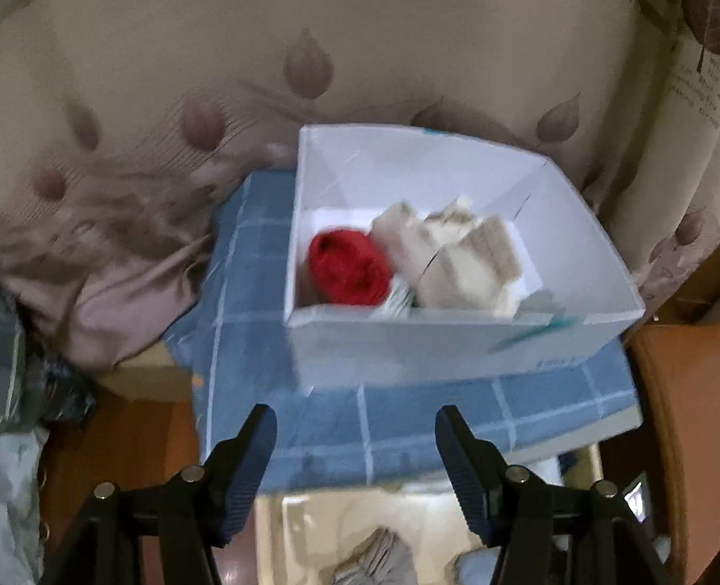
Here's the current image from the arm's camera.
| measured depth of the white box at (444, 339) (m) | 0.207 |
| measured depth of the blue checked cloth at (307, 417) (m) | 0.247 |
| measured depth of the surface at (546, 453) (m) | 0.245 |
| measured depth of the open drawer at (302, 575) (m) | 0.265 |
| measured depth of the surface at (163, 174) (m) | 0.364 |
| measured depth of the red roll at (350, 268) (m) | 0.220 |
| the surface at (186, 275) distance to camera (m) | 0.536 |
| depth to the surface at (233, 472) (m) | 0.071 |
